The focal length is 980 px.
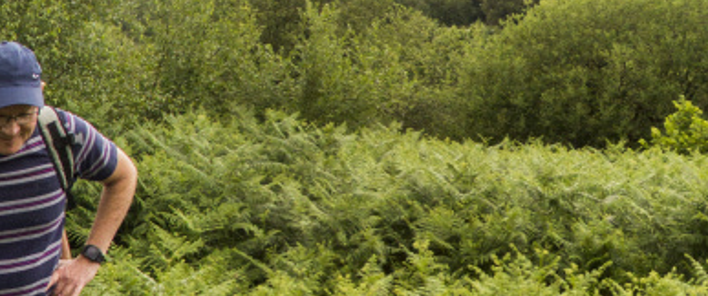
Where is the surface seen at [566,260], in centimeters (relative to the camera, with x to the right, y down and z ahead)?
(233, 123, 1088)

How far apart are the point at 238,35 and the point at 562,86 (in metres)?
18.9

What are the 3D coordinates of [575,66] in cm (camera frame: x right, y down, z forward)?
(923, -341, 4100)

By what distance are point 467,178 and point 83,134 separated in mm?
9061

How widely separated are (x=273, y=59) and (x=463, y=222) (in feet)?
45.9

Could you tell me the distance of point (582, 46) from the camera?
137 feet

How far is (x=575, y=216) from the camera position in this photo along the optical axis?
11.6 meters

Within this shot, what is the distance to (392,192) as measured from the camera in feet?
40.8

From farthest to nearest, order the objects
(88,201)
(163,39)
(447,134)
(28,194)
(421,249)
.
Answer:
1. (447,134)
2. (163,39)
3. (88,201)
4. (421,249)
5. (28,194)

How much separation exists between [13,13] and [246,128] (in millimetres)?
4294

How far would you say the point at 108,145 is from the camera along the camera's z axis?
4030 millimetres

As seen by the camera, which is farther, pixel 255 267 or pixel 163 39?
pixel 163 39

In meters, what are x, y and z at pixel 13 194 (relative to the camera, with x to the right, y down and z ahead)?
(-1.30, 0.18, 3.72)

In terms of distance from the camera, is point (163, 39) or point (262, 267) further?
point (163, 39)

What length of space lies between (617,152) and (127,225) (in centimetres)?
993

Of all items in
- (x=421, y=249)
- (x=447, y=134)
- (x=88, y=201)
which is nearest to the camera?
(x=421, y=249)

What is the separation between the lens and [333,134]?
1589 centimetres

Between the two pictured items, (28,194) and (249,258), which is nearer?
(28,194)

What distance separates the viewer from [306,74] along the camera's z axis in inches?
957

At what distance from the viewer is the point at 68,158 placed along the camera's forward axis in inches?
152

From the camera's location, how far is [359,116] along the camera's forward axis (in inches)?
969

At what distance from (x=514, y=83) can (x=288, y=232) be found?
1184 inches

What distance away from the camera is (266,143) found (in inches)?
612
